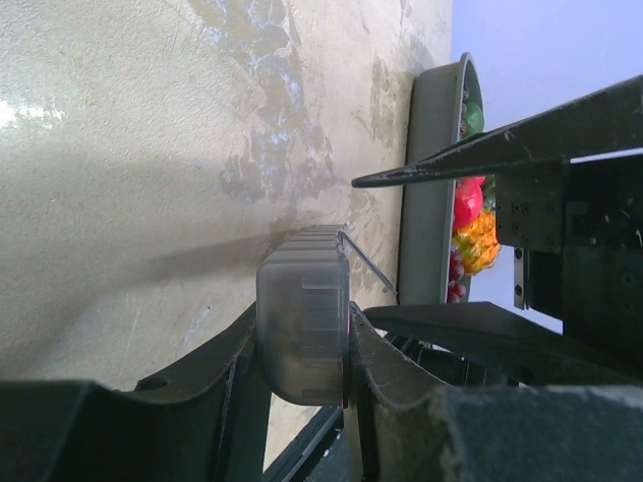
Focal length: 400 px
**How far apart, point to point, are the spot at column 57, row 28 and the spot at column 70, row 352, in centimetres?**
They're about 10.5 centimetres apart.

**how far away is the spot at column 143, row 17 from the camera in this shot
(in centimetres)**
That's 15.1 centimetres.

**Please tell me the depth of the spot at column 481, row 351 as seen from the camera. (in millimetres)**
Maybe 165 millimetres.

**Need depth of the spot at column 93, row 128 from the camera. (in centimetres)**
Estimated at 13.8 centimetres.

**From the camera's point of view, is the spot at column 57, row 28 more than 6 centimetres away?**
Yep.

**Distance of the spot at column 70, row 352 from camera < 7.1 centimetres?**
Nope.

